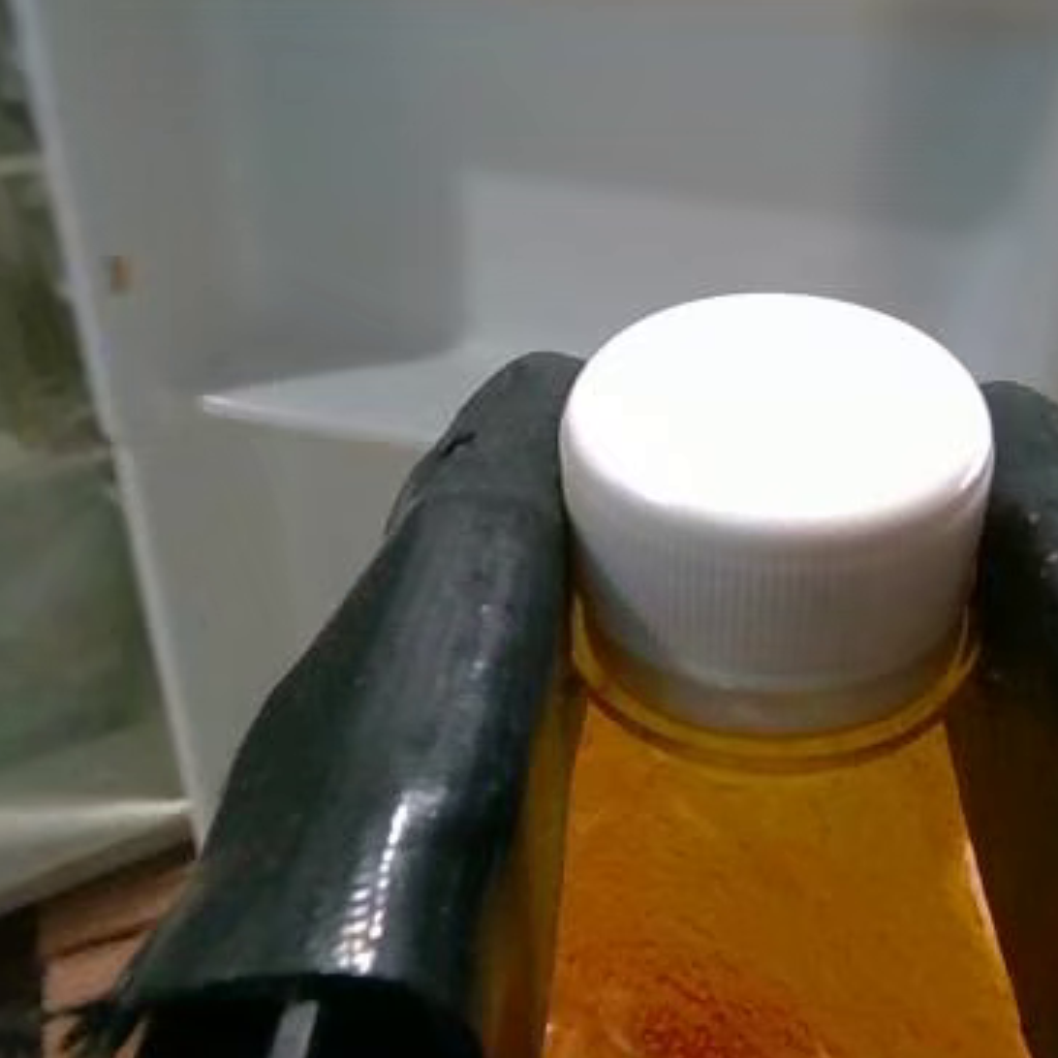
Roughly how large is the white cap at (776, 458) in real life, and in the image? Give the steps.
True size ≈ 3.1 cm
Edges: (776, 295), (776, 733)
Size in pixels = 733 - 295 = 438 px
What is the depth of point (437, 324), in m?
0.493
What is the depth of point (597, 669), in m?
0.075
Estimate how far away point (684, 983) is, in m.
0.087
